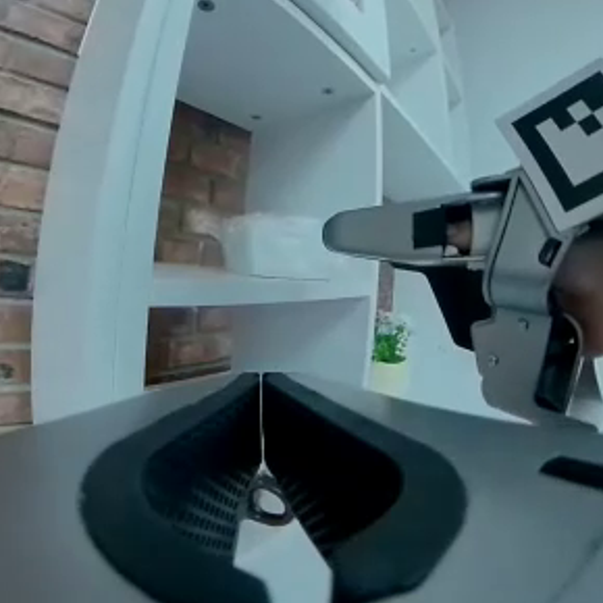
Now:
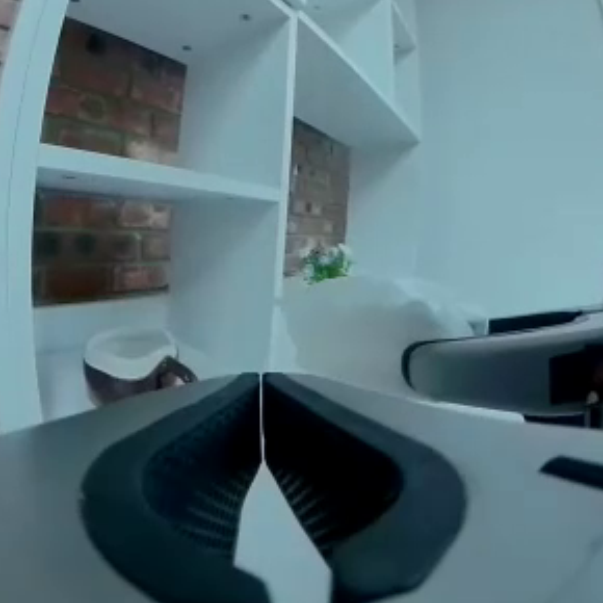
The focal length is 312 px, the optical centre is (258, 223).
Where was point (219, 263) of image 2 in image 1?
[295, 350]
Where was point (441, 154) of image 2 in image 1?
hidden
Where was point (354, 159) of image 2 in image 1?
hidden
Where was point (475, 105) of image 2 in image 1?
hidden
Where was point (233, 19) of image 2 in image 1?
[314, 92]
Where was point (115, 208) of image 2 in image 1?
hidden
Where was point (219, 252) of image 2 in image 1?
[296, 340]
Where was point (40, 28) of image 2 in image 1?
[144, 124]
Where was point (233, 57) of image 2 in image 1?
[309, 129]
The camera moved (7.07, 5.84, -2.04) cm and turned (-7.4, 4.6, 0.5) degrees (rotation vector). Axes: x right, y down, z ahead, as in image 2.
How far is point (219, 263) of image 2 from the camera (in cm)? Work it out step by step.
In image 1: (295, 350)
Lens distortion: too large to triangulate
Depth by eye ≈ 42.4 cm
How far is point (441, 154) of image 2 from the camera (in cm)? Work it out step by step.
In image 1: hidden, so can't triangulate
Depth by eye ≈ 85.6 cm
